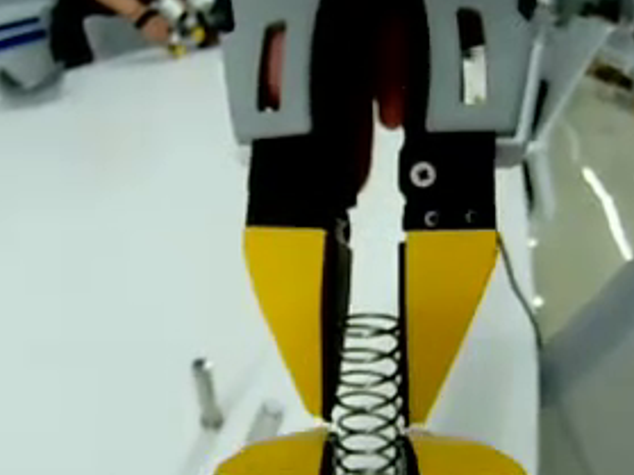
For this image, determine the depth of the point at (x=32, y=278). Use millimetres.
418 mm.
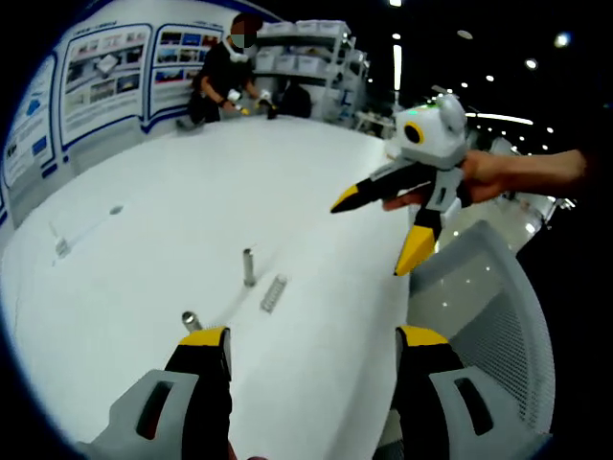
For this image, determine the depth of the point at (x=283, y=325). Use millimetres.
219 mm.
